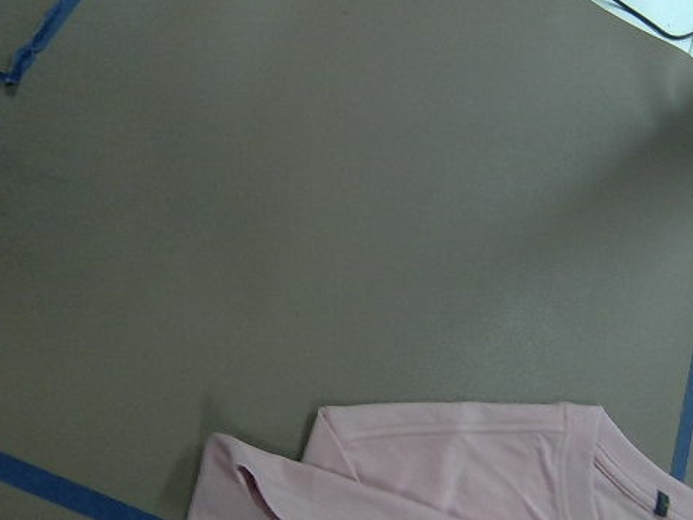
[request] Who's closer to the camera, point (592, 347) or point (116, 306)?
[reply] Point (116, 306).
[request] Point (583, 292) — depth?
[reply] 384 millimetres.
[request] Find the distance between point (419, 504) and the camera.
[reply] 318 millimetres.
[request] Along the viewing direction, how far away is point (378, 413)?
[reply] 326 millimetres.
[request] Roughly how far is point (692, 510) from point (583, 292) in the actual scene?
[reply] 133 millimetres.
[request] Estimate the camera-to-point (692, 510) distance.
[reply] 360 millimetres.
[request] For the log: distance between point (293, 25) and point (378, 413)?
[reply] 216 millimetres.
